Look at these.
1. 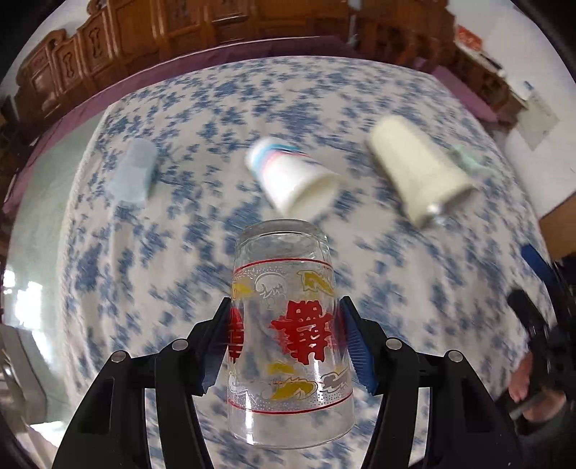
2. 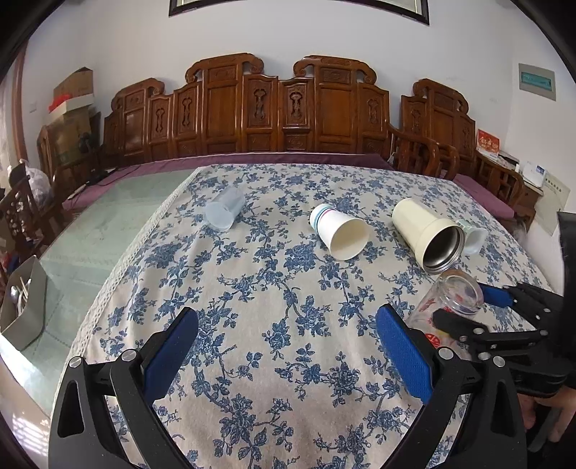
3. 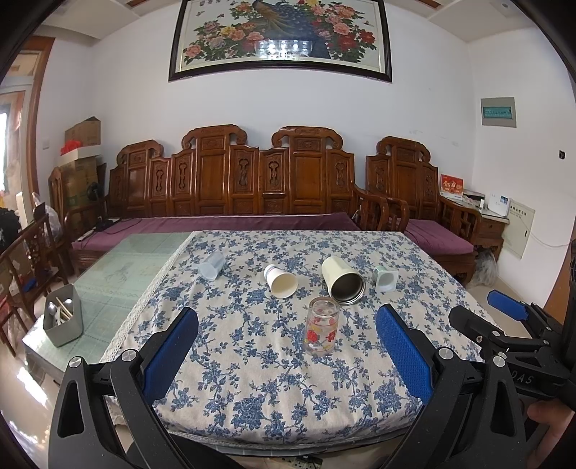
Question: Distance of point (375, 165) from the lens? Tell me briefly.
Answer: The depth at point (375, 165) is 154.1 centimeters.

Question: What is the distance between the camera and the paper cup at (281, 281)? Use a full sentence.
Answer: The paper cup at (281, 281) appears at a camera distance of 53.7 centimeters.

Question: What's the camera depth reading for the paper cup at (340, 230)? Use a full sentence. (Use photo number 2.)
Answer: The distance between the lens and the paper cup at (340, 230) is 30.6 centimeters.

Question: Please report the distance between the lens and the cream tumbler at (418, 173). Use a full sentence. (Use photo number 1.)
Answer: Judging by eye, the cream tumbler at (418, 173) is 19.5 centimeters from the camera.

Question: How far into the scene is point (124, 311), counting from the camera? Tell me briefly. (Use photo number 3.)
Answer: The camera is separated from point (124, 311) by 44.6 centimeters.

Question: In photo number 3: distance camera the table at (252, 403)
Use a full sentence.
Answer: The z-distance from the camera to the table at (252, 403) is 28.6 centimeters.

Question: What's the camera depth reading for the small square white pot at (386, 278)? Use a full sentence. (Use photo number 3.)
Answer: In camera coordinates, the small square white pot at (386, 278) has a depth of 56.1 centimeters.

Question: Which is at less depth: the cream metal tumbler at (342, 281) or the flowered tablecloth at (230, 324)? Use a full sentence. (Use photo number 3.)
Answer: From the camera's viewpoint, the closer of the cream metal tumbler at (342, 281) and the flowered tablecloth at (230, 324) is the flowered tablecloth.

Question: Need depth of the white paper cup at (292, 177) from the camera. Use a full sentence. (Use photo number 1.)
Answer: The camera is separated from the white paper cup at (292, 177) by 18.7 centimeters.

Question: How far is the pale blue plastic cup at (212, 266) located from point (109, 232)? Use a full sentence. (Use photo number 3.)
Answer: Between the pale blue plastic cup at (212, 266) and point (109, 232), the distance is 125.2 centimeters.

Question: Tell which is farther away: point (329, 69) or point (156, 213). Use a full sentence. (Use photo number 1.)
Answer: Comparing point (329, 69) with point (156, 213), the object at greater depth is point (329, 69).

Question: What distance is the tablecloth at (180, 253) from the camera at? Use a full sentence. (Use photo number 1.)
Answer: From where the picture was taken, the tablecloth at (180, 253) is about 22.3 centimeters away.

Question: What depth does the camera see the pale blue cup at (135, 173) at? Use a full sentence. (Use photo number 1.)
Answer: The pale blue cup at (135, 173) lies at roughly 21.8 centimeters from the camera.

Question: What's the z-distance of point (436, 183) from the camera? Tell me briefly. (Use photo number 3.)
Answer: Along the camera's viewing axis, point (436, 183) is 154.1 centimeters out.

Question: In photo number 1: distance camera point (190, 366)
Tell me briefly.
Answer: Along the camera's viewing axis, point (190, 366) is 6.7 centimeters out.

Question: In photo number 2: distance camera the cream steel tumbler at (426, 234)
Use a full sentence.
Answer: The cream steel tumbler at (426, 234) has a depth from the camera of 27.9 centimeters.

